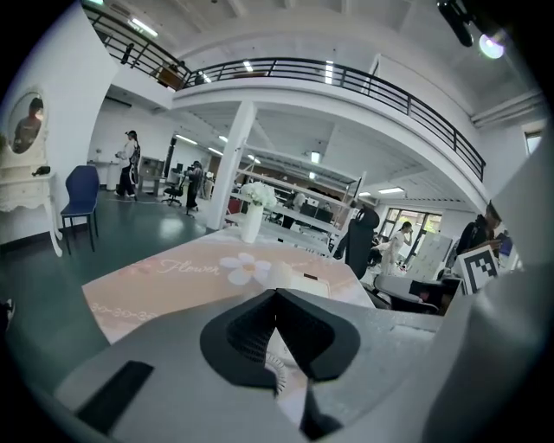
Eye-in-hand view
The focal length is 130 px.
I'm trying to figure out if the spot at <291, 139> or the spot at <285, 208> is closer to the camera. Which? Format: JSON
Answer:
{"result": "spot at <285, 208>"}
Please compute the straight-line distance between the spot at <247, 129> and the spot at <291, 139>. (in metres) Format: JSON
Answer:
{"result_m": 1.91}
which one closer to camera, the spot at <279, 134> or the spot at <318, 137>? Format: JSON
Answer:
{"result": "spot at <318, 137>"}
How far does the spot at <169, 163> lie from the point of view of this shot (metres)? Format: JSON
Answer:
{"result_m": 3.74}
